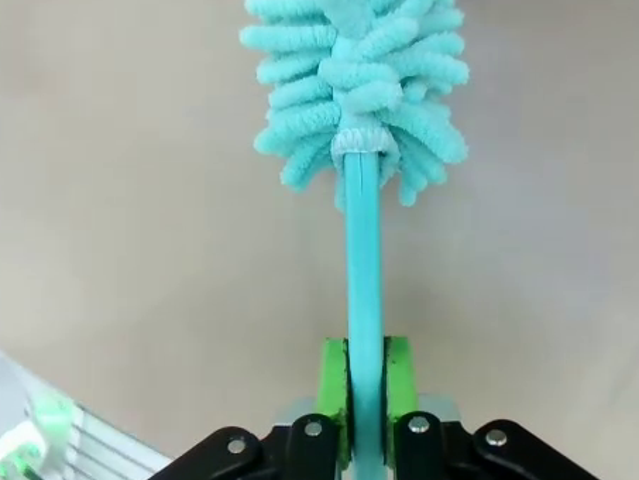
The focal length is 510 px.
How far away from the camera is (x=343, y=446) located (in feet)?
0.370

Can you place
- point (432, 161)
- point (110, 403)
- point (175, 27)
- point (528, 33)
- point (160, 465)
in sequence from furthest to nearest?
1. point (160, 465)
2. point (110, 403)
3. point (175, 27)
4. point (528, 33)
5. point (432, 161)

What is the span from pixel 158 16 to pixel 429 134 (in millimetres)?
261

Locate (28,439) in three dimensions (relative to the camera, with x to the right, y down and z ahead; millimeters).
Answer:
(-332, 230, 484)

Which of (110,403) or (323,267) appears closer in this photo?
(323,267)

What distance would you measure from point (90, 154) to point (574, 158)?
31.5 centimetres

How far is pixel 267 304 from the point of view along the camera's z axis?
311 mm

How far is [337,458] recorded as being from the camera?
9.9 cm

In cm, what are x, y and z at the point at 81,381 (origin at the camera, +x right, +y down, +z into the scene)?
(-17.8, 10.6, 34.1)

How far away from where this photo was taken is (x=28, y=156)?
335 millimetres

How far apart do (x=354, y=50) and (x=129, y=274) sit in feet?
0.843

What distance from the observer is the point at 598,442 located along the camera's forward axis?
0.282 meters

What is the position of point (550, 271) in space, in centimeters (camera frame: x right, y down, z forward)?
(13.7, 2.0, 28.1)

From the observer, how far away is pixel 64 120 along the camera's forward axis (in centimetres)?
32.8

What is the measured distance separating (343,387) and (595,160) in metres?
0.234

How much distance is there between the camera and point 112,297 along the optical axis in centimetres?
33.0

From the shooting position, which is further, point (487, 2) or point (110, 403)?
point (110, 403)

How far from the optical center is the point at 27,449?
18.92 inches

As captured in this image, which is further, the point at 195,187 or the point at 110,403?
the point at 110,403

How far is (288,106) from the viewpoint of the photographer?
0.436 ft

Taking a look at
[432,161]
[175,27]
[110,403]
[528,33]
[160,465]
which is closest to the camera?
[432,161]

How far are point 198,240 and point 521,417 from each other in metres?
0.233

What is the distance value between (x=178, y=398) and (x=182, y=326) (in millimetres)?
52
